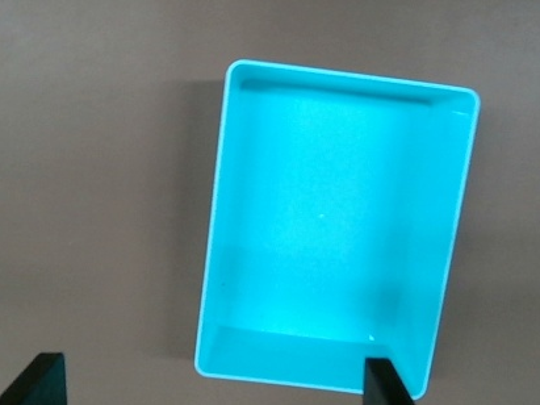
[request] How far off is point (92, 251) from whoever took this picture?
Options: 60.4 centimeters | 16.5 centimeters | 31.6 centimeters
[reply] 60.4 centimeters
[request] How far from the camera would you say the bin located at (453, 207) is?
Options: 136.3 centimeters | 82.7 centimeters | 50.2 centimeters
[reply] 50.2 centimeters
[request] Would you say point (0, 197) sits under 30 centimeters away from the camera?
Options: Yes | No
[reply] No
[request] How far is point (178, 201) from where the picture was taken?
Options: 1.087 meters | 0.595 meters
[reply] 0.595 meters
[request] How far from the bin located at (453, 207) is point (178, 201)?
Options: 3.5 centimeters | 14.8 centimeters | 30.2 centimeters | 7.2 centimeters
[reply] 30.2 centimeters
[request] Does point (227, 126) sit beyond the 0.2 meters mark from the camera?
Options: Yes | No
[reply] Yes
